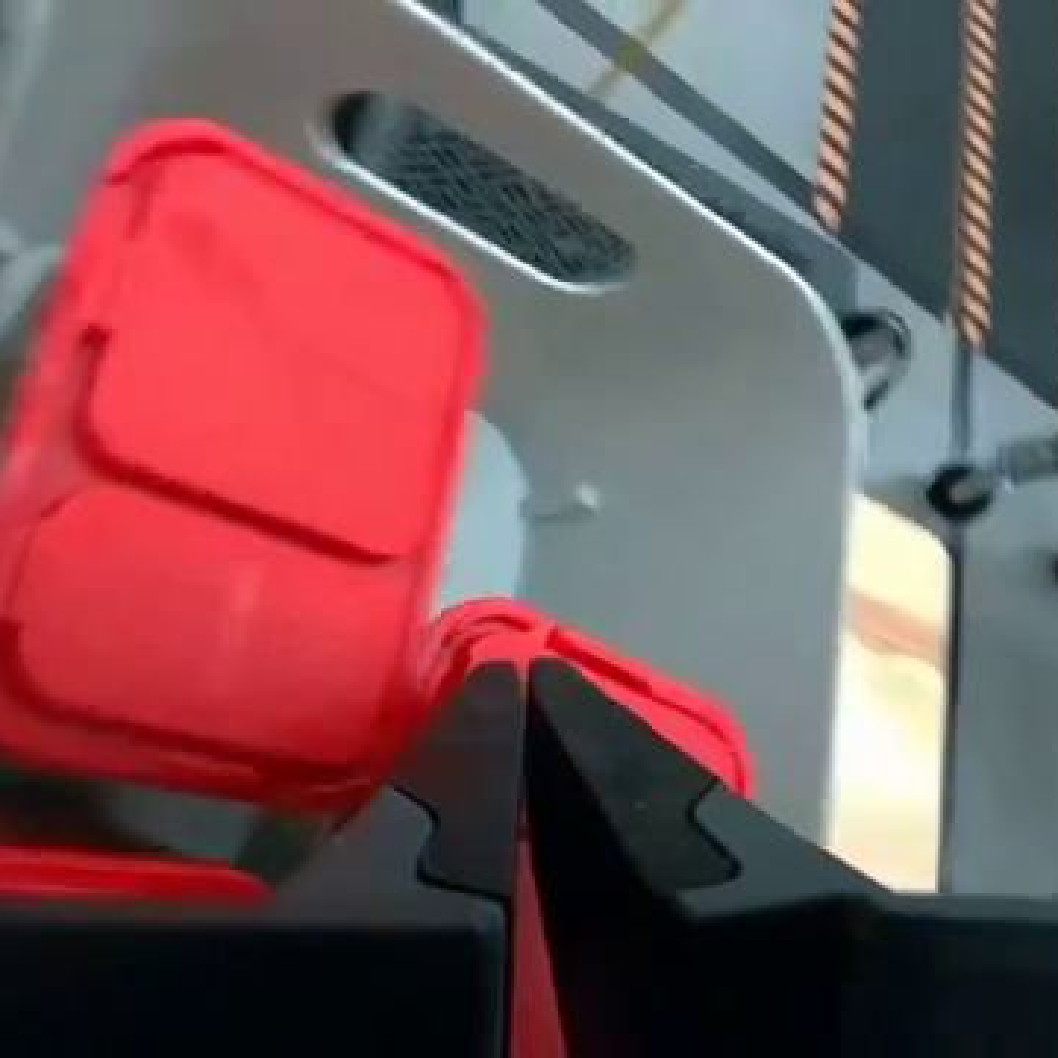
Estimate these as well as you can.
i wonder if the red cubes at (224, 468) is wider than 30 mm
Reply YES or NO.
YES
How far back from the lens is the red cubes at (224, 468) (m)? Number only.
0.089
